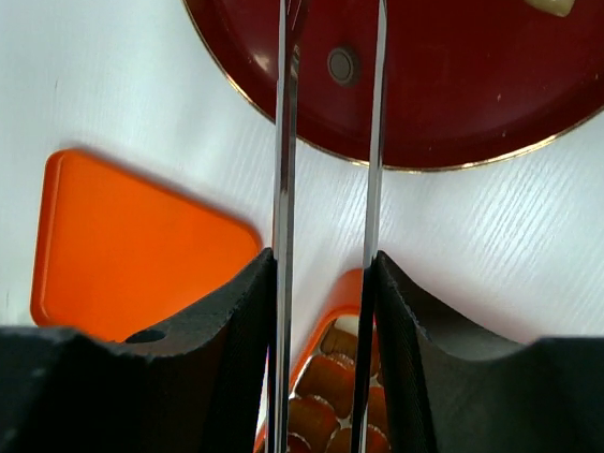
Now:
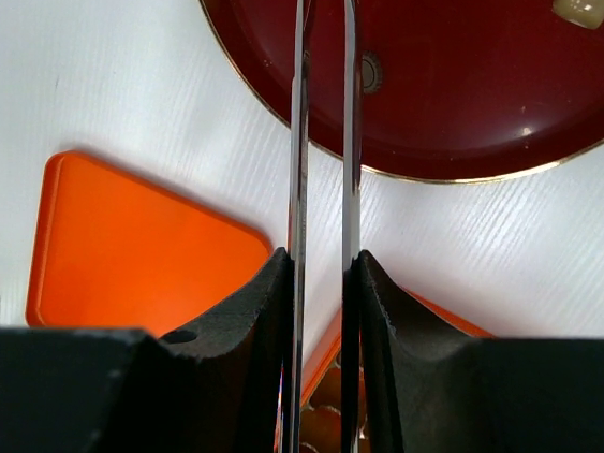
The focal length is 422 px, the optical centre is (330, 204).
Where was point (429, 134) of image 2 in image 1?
[408, 124]
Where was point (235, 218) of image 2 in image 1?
[225, 212]
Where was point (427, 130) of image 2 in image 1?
[406, 120]
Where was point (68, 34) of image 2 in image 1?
[65, 39]
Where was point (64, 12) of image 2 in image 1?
[62, 18]
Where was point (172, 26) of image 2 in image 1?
[161, 27]
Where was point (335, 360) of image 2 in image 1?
[318, 346]
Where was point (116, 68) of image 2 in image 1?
[110, 69]
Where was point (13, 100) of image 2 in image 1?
[16, 103]
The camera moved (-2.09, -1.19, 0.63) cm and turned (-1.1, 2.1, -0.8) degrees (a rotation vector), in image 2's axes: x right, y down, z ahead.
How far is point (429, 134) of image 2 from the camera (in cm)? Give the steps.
In image 1: (408, 124)
Lens distortion: small
Without the rotation = (408, 124) rotated by (1.1, -2.1, 0.8) degrees = (394, 117)
Disparity in x = 394 - 429 = -35 px
Pixels from centre = 394 - 330 = 64 px
Depth = (focal length · move right - pixels from centre · move ahead) / disparity = (422 · (-2.09) - 64 · 0.63) / (-35) = (-881.98 - 40.32) / (-35) = -922.3 / (-35) = 26.4 cm
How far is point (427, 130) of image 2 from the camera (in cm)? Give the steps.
In image 1: (406, 120)
Lens distortion: small
Without the rotation = (406, 120) rotated by (1.1, -2.1, 0.8) degrees = (392, 113)
Disparity in x = 392 - 427 = -35 px
Pixels from centre = 392 - 330 = 62 px
Depth = (focal length · move right - pixels from centre · move ahead) / disparity = (422 · (-2.09) - 62 · 0.63) / (-35) = (-881.98 - 39.06) / (-35) = -921.04 / (-35) = 26.3 cm
